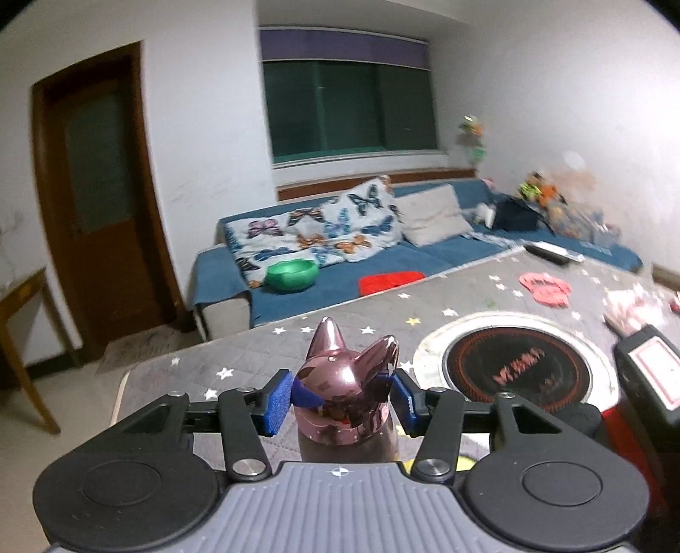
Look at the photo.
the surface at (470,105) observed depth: 2.6 m
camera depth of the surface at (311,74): 2.4 m
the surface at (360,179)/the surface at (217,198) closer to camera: the surface at (217,198)
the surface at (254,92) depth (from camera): 1.7 m
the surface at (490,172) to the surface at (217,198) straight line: 2.6 m
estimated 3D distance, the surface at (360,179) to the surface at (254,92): 1.2 m
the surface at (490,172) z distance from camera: 2.8 m
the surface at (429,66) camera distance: 2.8 m
